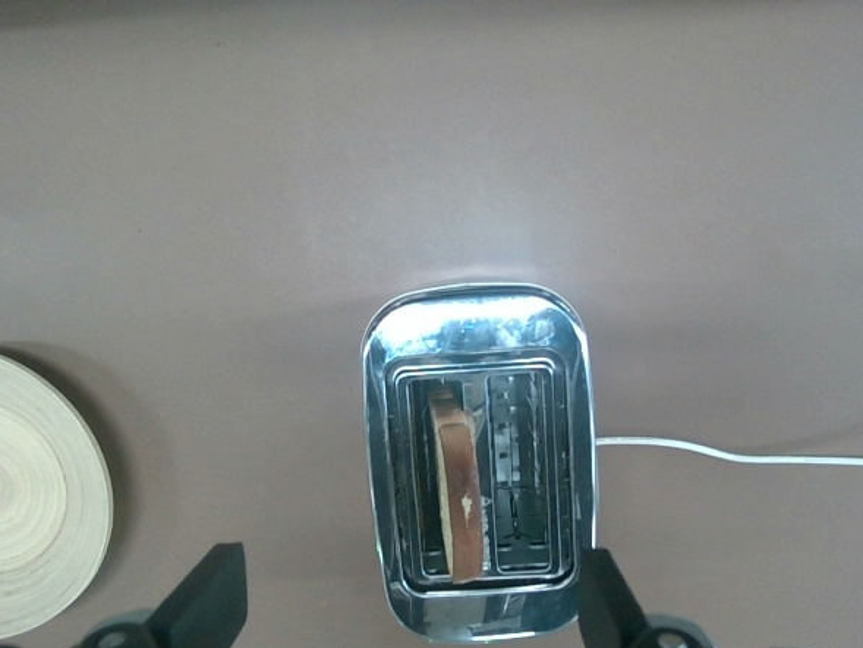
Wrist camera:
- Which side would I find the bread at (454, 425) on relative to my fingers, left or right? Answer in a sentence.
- Compared with the jaws, the bread at (454, 425) is off to the right.
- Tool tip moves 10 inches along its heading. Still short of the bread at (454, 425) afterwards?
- no
